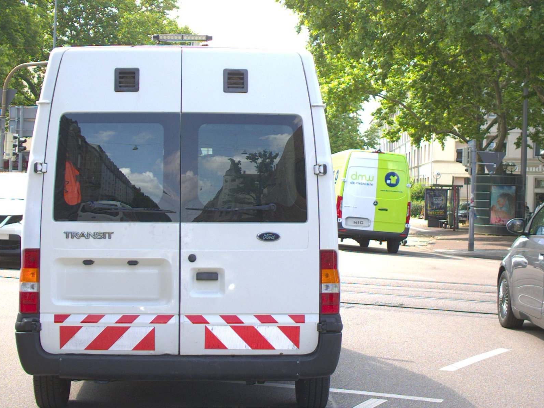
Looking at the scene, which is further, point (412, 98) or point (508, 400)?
point (412, 98)

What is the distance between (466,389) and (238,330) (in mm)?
2803

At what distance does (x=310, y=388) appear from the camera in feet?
23.5

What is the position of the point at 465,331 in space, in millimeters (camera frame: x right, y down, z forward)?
(2012, 1315, 12168)

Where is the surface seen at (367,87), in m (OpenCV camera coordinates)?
(4.86, -5.89, 59.52)

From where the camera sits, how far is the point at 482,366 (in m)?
9.89

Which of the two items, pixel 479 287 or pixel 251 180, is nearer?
pixel 251 180

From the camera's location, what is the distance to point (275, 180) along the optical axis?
9.33m

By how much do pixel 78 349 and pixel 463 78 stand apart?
50.4m

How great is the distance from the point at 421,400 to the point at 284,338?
1.95m

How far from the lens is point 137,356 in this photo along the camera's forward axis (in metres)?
6.70

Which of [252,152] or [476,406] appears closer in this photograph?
[476,406]

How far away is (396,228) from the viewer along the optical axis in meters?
29.5

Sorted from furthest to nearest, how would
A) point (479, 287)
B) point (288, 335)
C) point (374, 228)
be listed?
point (374, 228) > point (479, 287) > point (288, 335)

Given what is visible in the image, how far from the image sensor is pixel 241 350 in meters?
6.79

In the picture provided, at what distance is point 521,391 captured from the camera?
8809 millimetres

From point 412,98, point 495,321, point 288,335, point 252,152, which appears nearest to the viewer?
point 288,335

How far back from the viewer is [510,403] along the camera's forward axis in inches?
325

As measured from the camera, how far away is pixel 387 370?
9.59 m

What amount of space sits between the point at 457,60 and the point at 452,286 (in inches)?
1416

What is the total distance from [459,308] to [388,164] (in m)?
15.2

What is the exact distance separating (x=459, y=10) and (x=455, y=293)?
57.5 feet

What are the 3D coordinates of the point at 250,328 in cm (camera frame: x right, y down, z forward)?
(-13, 72, 677)
